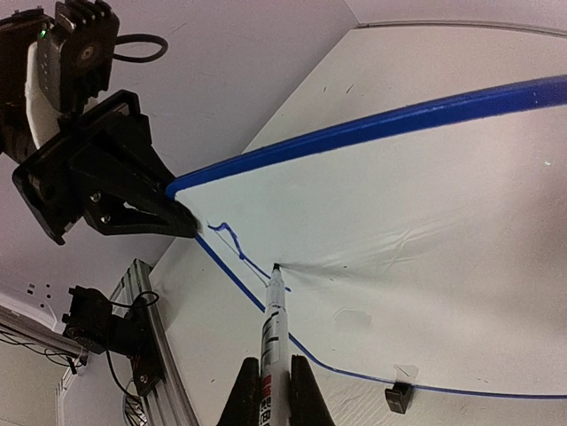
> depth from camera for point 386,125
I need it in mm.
About 73 millimetres
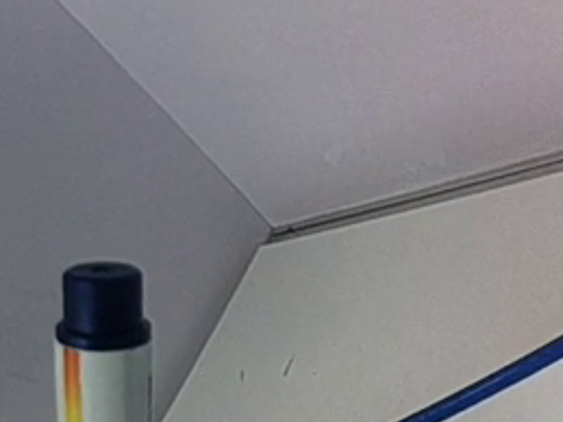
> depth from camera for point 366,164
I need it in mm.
About 822 millimetres
